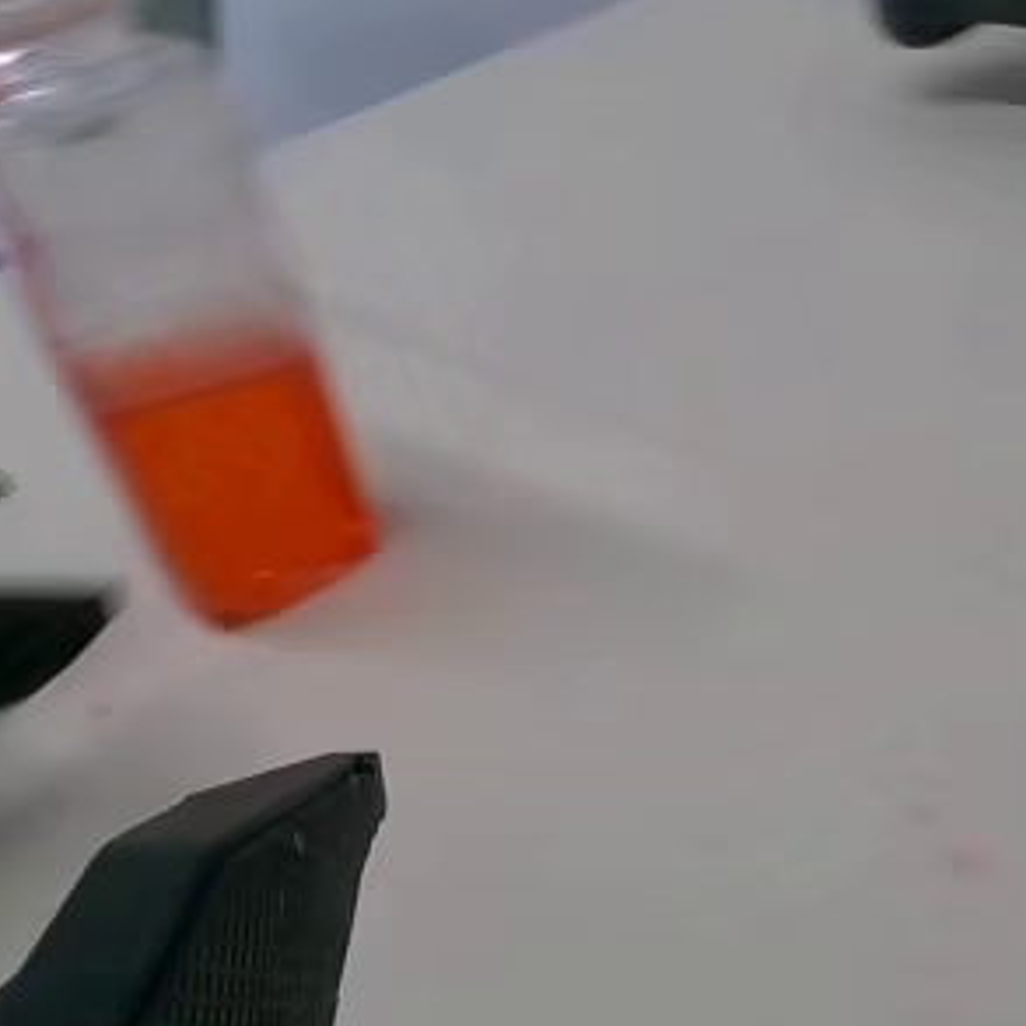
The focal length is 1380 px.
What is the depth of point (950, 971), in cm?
23.5
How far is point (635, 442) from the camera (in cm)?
39.1
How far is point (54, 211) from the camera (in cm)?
29.6
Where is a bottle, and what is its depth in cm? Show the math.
Location: (155, 288)
Endpoints: (29, 310), (269, 222)
Size in pixels = sqrt((269 - 29)**2 + (310 - 222)**2) = 256 px
Actual size ~ 6.1 cm
Distance = focal length * actual size / size in pixels = 1380 * 6.1 / 256 = 32.9 cm
